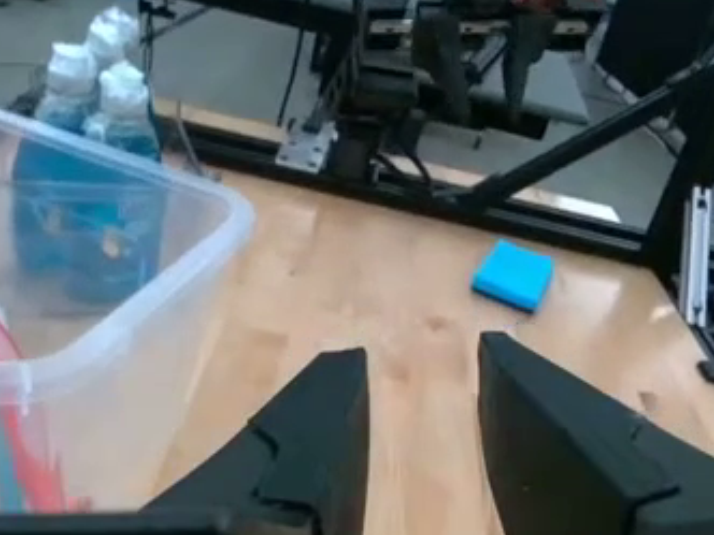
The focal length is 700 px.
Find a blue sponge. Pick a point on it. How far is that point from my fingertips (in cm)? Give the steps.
Where the fingertips would meet: at (414, 358), depth ~ 11.0 cm
Blue sponge: at (512, 273), depth ~ 66.2 cm
Ahead = object depth - fingertip depth = 66.2 - 11.0 = 55.2 cm
Right of the fingertips ~ 14.5 cm
Down from the fingertips ~ 1.6 cm
Distance = sqrt(ahead**2 + right**2 + down**2) = sqrt(55.2**2 + 14.5**2 + 1.6**2) = 57.1 cm
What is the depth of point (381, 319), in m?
0.570
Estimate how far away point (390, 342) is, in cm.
54.1
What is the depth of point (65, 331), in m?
0.467
